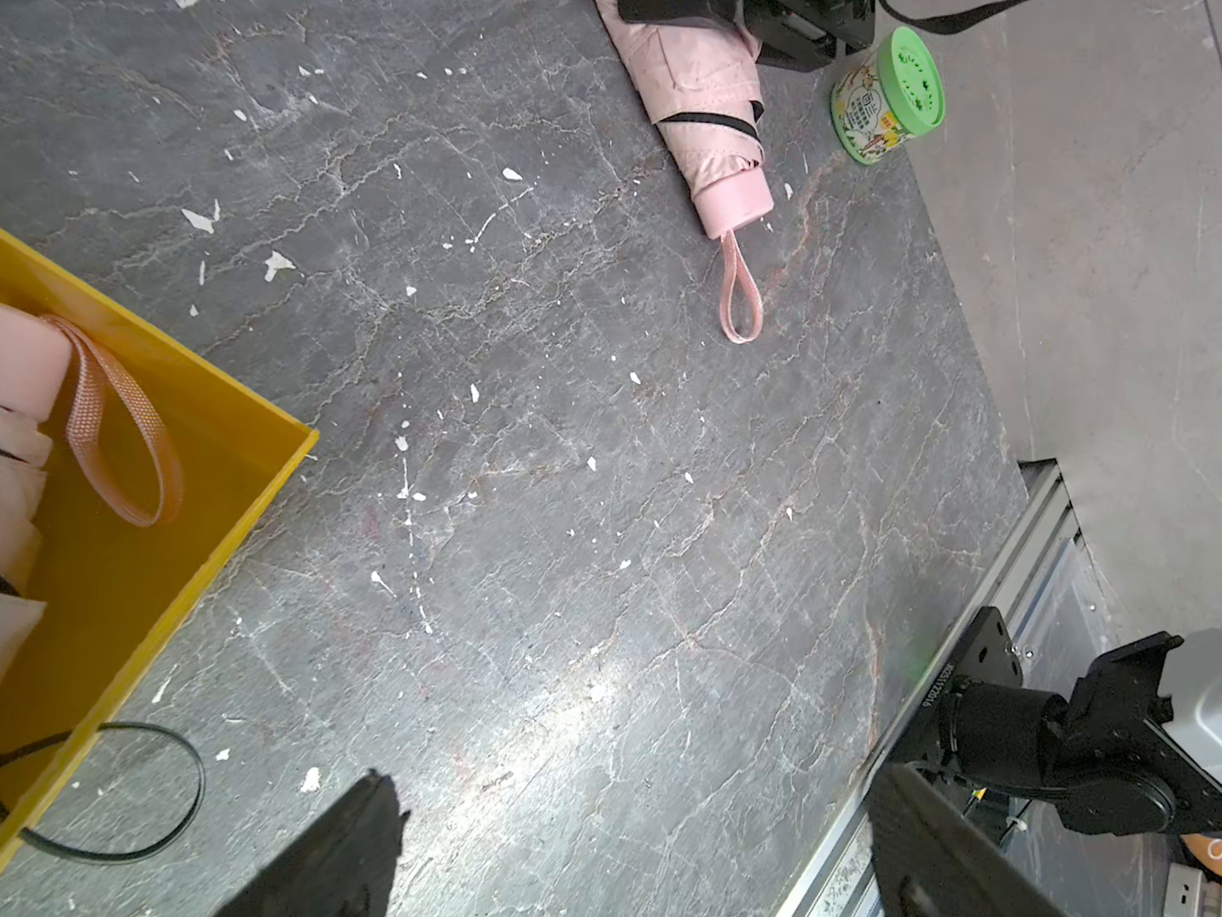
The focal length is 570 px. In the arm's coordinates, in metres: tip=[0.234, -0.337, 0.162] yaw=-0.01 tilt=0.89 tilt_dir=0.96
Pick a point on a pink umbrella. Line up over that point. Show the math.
Pink umbrella: at (691, 68)
Going straight down, the gripper lands at: (411, 709)
Error right in the picture: about 0.102 m
Error up in the picture: about 0.288 m
Picture right, in the arm's axes = (cos(yaw), sin(yaw)) = (cos(-0.01), sin(-0.01)) = (1.000, -0.010)
Picture up, in the arm's axes = (-sin(yaw), cos(yaw)) = (0.010, 1.000)
Move = error right * picture right + error up * picture up = 0.102 * (1.000, -0.010) + 0.288 * (0.010, 1.000) = (0.105, 0.287) m
New position = tip + move = (0.234, -0.337) + (0.105, 0.287) = (0.339, -0.050) m
Length of the move = sqrt(0.105^2 + 0.287^2) = 0.306 m
Lined up before the move (within 0.02 m)? 0.306 >= 0.02, so no
